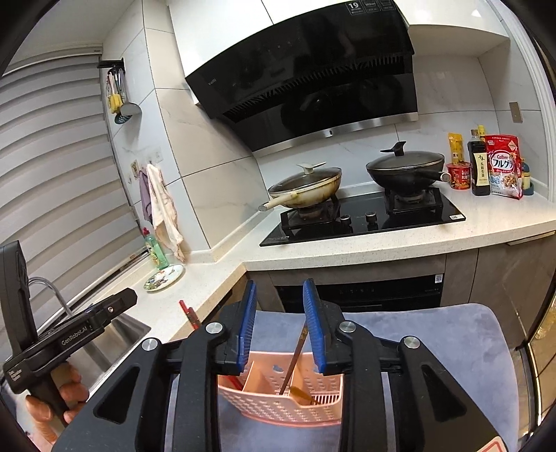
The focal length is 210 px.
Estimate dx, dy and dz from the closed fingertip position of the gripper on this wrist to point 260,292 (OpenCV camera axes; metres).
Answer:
(-0.073, 0.190, 0.684)

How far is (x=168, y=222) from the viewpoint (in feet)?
2.57

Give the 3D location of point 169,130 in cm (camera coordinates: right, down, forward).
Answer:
(-41.2, -38.7, 66.9)

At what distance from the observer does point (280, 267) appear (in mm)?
702

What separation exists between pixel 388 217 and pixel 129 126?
45.37 inches

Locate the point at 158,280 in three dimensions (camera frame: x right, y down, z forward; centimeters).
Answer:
(-51.4, 19.8, 79.9)

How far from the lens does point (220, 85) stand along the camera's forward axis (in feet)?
2.31

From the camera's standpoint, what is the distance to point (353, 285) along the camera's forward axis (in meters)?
0.65

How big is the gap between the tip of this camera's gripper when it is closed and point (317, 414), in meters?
0.23

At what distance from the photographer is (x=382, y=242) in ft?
1.87

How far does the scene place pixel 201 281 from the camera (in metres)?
0.70

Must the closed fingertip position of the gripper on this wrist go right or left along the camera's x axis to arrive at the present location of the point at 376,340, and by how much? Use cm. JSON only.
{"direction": "right", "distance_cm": 3.6}

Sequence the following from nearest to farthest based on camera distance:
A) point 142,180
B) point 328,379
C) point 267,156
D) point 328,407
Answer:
point 328,407 → point 328,379 → point 142,180 → point 267,156

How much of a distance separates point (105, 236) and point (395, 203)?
129.2 centimetres

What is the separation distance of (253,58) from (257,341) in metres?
0.91

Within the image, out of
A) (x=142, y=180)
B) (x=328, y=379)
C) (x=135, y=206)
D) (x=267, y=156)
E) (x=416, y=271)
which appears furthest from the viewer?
(x=267, y=156)

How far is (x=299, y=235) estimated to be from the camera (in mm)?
793

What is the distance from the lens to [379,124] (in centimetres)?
82.9

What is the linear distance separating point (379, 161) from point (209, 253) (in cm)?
74.0

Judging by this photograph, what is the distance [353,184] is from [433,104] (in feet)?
2.07

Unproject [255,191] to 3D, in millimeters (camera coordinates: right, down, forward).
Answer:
(-131, -229, 1157)

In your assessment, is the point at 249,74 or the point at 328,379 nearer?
the point at 328,379

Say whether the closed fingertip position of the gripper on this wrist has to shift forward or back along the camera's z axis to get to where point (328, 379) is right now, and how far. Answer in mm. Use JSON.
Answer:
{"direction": "forward", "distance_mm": 114}

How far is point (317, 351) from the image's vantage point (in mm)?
76

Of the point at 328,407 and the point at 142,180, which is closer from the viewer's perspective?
the point at 328,407

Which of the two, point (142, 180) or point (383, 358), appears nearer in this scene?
point (383, 358)

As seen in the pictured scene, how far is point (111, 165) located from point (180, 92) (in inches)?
20.66
